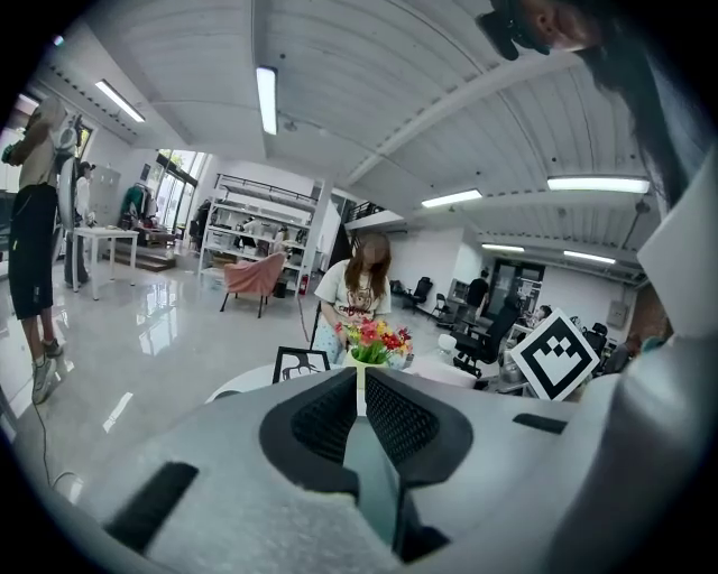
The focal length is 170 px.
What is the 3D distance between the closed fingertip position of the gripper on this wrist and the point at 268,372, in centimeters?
38.4

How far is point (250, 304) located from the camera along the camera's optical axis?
7.319 feet

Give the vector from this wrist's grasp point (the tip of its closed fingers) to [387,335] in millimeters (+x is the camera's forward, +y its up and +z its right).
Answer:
(289, -66, 59)

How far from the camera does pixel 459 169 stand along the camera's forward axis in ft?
7.104

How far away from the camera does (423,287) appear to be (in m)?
5.154

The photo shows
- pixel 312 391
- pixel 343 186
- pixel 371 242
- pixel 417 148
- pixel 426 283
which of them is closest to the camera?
pixel 312 391

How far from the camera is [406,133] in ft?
5.420

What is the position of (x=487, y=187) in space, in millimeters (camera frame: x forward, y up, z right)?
(2296, 1729, 2221)

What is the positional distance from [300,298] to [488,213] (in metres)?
4.445

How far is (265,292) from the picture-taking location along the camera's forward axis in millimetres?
2006

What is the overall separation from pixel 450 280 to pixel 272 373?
5064 mm

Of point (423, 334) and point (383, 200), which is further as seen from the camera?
point (383, 200)

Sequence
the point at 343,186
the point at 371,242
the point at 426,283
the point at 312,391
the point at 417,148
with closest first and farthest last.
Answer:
the point at 312,391, the point at 371,242, the point at 417,148, the point at 343,186, the point at 426,283

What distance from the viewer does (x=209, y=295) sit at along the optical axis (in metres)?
2.000

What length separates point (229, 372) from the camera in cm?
100.0

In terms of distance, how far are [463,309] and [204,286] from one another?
606.3 cm

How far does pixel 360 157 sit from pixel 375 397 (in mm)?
3509

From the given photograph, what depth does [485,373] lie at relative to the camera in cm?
201.3

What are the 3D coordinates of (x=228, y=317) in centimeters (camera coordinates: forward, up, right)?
(168.5, -36.7, -154.5)

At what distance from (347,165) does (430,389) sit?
387.1cm

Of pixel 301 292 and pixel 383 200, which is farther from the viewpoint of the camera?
pixel 383 200

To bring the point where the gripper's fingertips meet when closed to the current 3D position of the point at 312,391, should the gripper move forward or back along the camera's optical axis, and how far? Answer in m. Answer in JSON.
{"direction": "back", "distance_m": 0.037}

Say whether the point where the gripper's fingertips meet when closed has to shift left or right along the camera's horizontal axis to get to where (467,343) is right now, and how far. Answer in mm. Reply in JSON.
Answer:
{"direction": "right", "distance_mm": 1198}

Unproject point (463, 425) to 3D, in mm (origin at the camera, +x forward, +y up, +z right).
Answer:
(49, -55, 41)

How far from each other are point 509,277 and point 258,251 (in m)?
7.201

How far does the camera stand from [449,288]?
4550 millimetres

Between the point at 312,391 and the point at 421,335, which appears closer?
the point at 312,391
